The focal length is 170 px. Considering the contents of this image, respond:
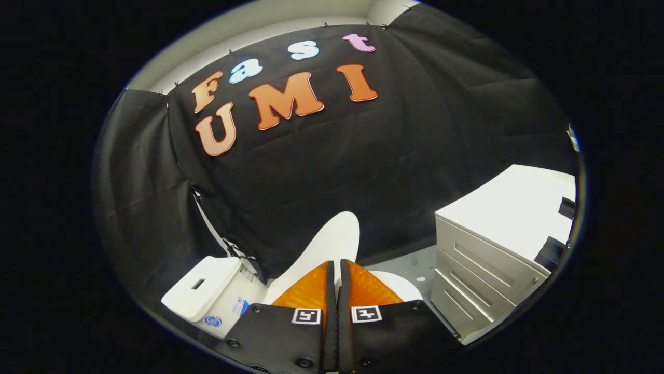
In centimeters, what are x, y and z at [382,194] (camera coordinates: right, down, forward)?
(29.0, 0.4, 106.1)

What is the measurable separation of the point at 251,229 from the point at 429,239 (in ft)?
4.747

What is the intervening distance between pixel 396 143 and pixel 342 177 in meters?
0.410

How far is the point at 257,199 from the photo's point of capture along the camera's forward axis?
109.4 cm

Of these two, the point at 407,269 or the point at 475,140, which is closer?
the point at 475,140

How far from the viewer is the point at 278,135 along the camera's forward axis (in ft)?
3.049

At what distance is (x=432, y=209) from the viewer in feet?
3.609

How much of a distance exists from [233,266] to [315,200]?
2.294 feet

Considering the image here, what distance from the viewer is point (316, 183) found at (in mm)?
1039

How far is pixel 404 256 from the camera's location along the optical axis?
1.244m

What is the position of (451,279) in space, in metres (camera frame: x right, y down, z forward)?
(0.416, 0.359, 0.440)

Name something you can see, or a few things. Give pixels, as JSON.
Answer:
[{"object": "raised toilet lid", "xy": [332, 239]}, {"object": "pale drawer cabinet", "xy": [482, 259]}, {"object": "toilet seat", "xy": [410, 288]}, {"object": "square black-and-white marker", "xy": [306, 315]}, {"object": "white cistern", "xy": [207, 291]}]

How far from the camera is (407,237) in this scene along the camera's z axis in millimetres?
1178

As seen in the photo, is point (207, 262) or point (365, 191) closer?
point (207, 262)

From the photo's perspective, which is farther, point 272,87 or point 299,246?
point 299,246

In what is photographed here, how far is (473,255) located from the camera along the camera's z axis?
303 mm

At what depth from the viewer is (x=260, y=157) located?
0.979m

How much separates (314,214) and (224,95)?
1.195 metres
